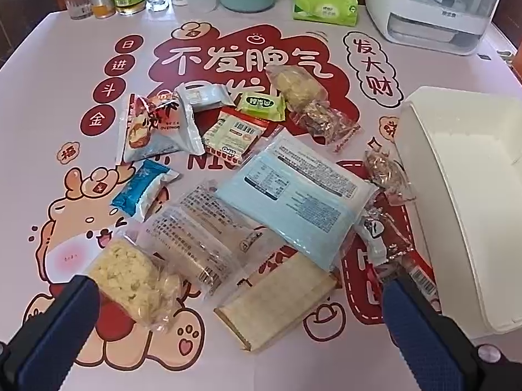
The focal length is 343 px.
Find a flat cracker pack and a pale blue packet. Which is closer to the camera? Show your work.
Flat cracker pack: at (278, 301), depth ~ 31.5 cm
Pale blue packet: at (294, 195), depth ~ 36.6 cm
Depths: 31.5 < 36.6
Answer: flat cracker pack
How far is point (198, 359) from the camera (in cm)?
29.6
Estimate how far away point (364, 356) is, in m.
0.292
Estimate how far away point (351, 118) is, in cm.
46.7
